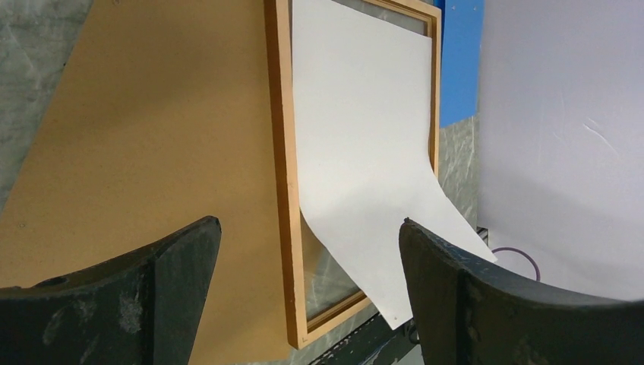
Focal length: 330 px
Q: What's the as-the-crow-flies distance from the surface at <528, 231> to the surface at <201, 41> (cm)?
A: 78cm or so.
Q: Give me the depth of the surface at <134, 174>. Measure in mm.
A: 268mm, roughly.
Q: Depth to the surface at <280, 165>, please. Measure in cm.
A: Its depth is about 35cm.
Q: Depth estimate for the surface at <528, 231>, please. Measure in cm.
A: Somewhere near 75cm.
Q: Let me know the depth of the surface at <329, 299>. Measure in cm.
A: Its depth is about 45cm.
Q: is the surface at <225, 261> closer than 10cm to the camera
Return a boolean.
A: False
